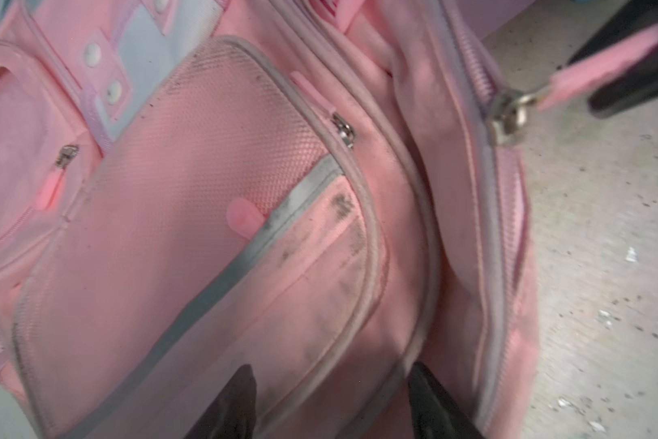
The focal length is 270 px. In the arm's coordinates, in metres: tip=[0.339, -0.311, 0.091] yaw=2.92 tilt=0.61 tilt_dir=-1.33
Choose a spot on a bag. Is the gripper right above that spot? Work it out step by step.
Bag: pixel (239, 186)
Going straight down, the gripper lands at: (336, 361)
Gap right in the image ≈ -0.043 m
Gap up in the image ≈ 0.065 m
Image right, in the arm's axes = (cos(yaw), sin(yaw)) = (cos(2.92), sin(2.92)) = (-0.976, 0.220)
Image up, in the arm's axes = (-sin(yaw), cos(yaw)) = (-0.220, -0.976)
Move = gap right × image right + gap up × image up = -0.043 × (-0.976, 0.220) + 0.065 × (-0.220, -0.976) = (0.028, -0.073) m
Target = tip + move = (0.339, -0.311) + (0.028, -0.073) = (0.367, -0.384) m
Length of the move = √(0.028² + (-0.073)²) = 0.078 m
Lined up (within 0.02 m)? 0.078 ≥ 0.02, so no
